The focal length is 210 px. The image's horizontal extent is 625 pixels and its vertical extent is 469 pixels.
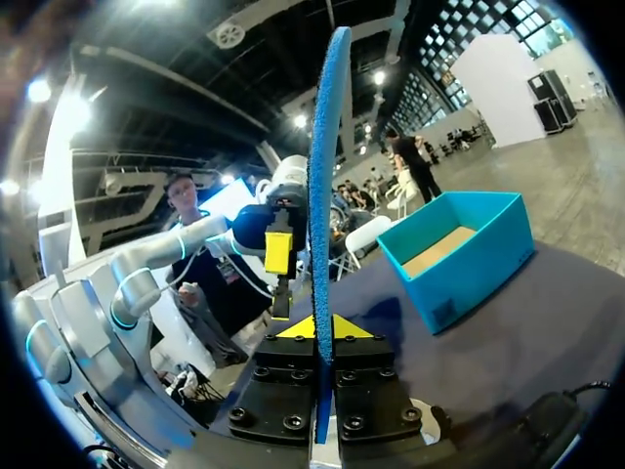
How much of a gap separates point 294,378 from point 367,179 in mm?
7248

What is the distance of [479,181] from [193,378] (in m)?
5.104

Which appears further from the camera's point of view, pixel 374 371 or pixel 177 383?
pixel 177 383

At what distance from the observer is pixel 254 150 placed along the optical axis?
20.400 feet

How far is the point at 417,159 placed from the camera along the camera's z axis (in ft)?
9.334

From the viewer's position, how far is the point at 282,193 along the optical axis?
33.7 centimetres

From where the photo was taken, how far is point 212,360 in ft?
8.447

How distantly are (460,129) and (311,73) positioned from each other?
16.780 ft

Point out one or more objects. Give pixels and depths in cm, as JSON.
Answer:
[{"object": "insole", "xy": [327, 176], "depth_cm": 6.5}]

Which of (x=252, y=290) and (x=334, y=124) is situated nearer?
(x=334, y=124)

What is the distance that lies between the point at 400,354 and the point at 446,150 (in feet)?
24.945

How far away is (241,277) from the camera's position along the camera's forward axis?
977 mm

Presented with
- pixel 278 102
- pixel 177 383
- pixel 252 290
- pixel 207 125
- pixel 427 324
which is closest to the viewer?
pixel 427 324

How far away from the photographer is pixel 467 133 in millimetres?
4988

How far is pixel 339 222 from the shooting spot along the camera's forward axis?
3421 mm

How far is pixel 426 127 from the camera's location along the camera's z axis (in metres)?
5.995

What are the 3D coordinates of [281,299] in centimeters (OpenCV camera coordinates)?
(-5.3, 7.1, 23.5)

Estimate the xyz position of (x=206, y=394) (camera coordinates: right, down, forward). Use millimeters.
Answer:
(-1414, 1818, 1600)
